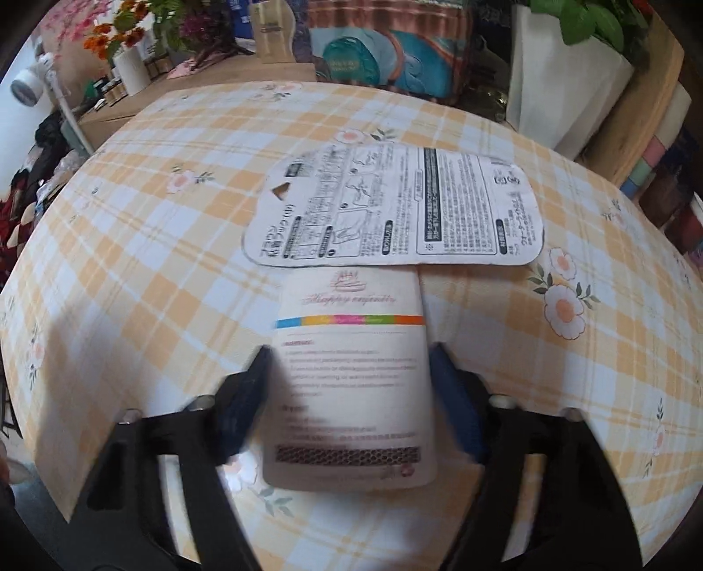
(1) Find which of the larger printed packaging backing card at (396, 207) and pixel (425, 455) lies farther from the camera.
A) the larger printed packaging backing card at (396, 207)
B) pixel (425, 455)
Solution: A
(2) Find which of pixel (566, 323) and pixel (462, 393) lies farther from the camera.
A) pixel (566, 323)
B) pixel (462, 393)
Solution: A
(3) Find which of pixel (162, 241) and pixel (262, 63) lies farther from the camera.
A) pixel (162, 241)
B) pixel (262, 63)
Solution: B
(4) Find which of pixel (367, 333) and pixel (289, 247) lies farther from the camera.
A) pixel (367, 333)
B) pixel (289, 247)
Solution: B
(5) Distance, pixel (162, 241) to the larger printed packaging backing card at (396, 207)?
A) 0.163 meters
B) 0.259 meters
C) 0.102 meters
Solution: A
